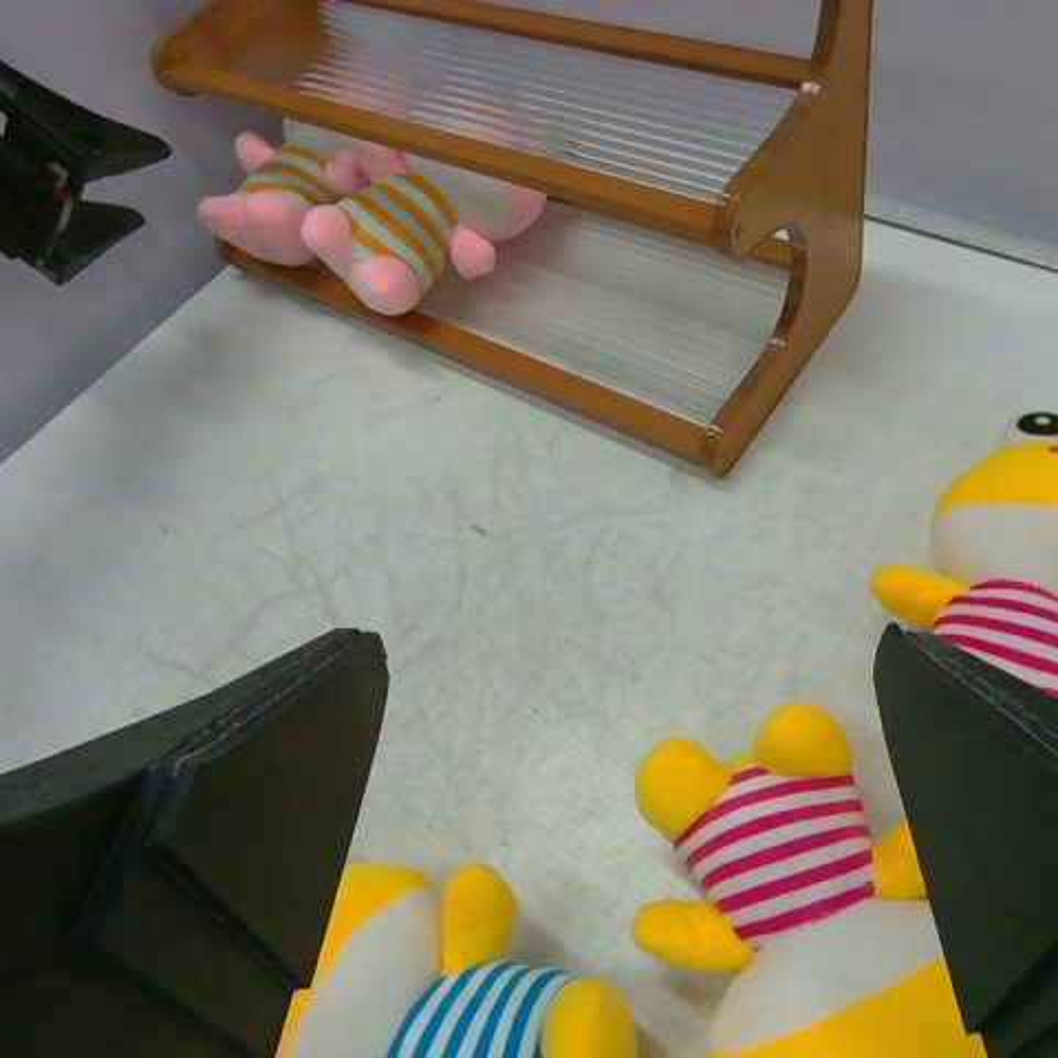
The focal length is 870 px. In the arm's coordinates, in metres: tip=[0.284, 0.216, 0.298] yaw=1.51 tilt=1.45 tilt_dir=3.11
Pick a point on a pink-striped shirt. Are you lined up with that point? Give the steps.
Pink-striped shirt: pixel (779, 854)
Going straight down, the gripper lands at: (744, 893)
Offset right in the picture ≈ 0.015 m
Offset up in the picture ≈ 0.013 m
Picture right, in the arm's axes = (cos(yaw), sin(yaw)) = (cos(1.51), sin(1.51)) = (0.061, 0.998)
Picture up, in the arm's axes = (-sin(yaw), cos(yaw)) = (-0.998, 0.061)
Move = offset right × picture right + offset up × picture up = 0.015 × (0.061, 0.998) + 0.013 × (-0.998, 0.061) = (-0.012, 0.016) m
Target = tip + move = (0.284, 0.216) + (-0.012, 0.016) = (0.272, 0.232) m
Distance to move = √((-0.012)² + 0.016²) = 0.02000 m
Lined up (within 0.02 m)? 0.02000 ≥ 0.02, so no
